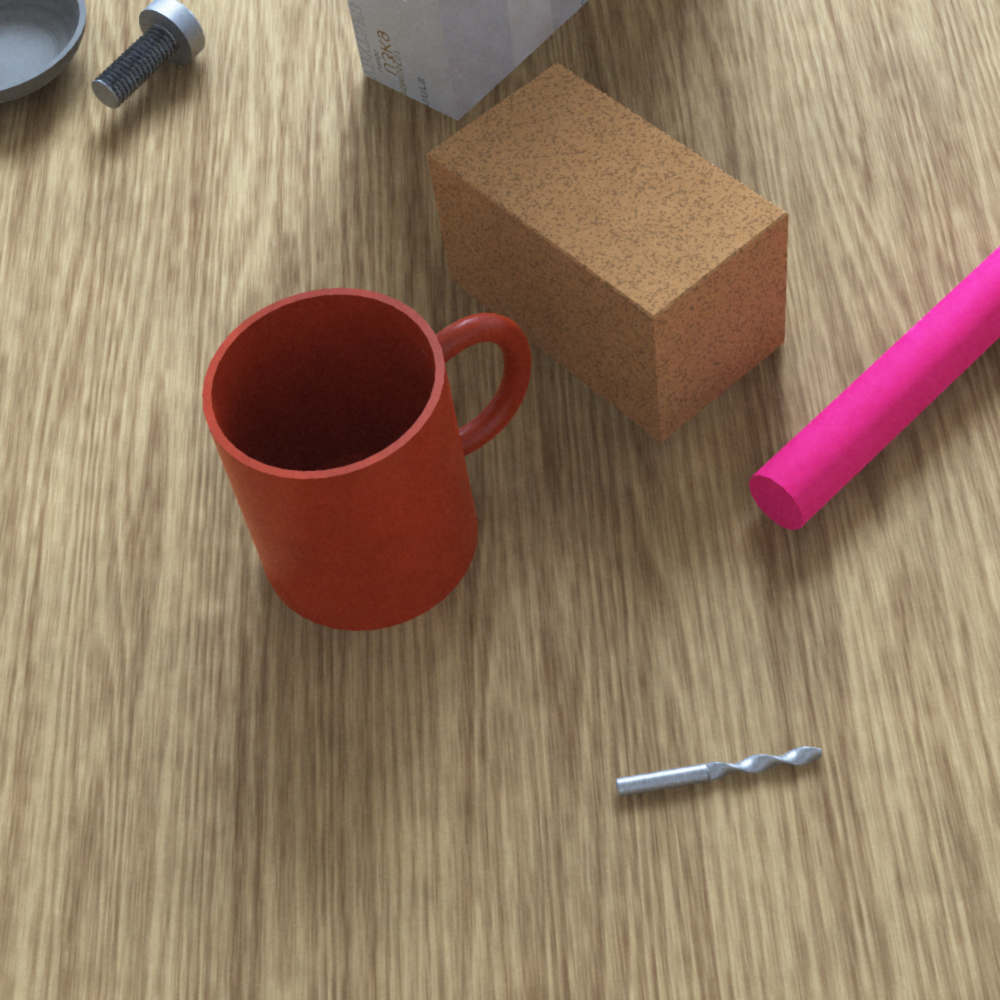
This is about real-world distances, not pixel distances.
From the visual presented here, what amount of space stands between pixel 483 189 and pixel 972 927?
0.307 m

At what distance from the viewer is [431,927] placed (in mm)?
570

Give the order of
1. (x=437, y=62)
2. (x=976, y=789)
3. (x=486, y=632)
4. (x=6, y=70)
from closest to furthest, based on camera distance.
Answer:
(x=976, y=789)
(x=486, y=632)
(x=437, y=62)
(x=6, y=70)

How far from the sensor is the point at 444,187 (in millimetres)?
680

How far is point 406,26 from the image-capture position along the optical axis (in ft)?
2.491

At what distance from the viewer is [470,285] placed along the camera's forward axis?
2.356 ft

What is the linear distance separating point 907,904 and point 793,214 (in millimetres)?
298

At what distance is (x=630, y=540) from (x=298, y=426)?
0.128 m

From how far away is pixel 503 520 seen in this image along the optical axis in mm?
659

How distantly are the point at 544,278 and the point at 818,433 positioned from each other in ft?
0.379

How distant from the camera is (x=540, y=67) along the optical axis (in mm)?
800

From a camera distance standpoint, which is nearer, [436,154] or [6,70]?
[436,154]

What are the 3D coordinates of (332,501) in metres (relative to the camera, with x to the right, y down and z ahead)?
(-0.054, 0.000, 0.573)

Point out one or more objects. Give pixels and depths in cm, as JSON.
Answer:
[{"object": "box", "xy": [613, 248], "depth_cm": 63.4}]

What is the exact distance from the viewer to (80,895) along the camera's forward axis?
0.590 meters

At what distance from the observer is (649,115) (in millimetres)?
774

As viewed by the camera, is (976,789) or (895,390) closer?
(976,789)

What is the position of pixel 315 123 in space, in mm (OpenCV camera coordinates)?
(-82, -167, 795)
